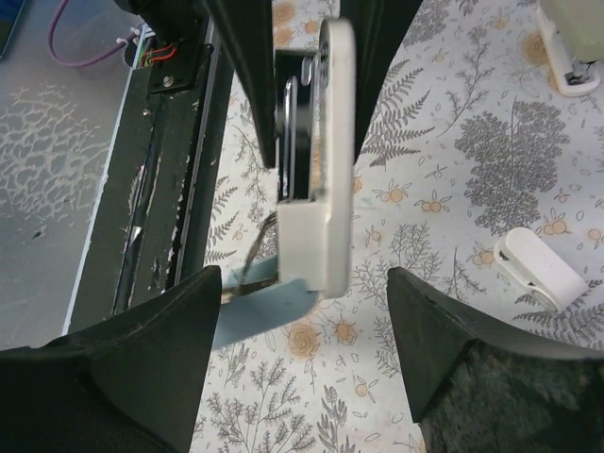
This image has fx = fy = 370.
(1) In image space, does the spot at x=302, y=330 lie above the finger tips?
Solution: No
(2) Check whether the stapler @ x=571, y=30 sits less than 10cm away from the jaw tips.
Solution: No
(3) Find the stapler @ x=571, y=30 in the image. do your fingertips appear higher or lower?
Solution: Lower
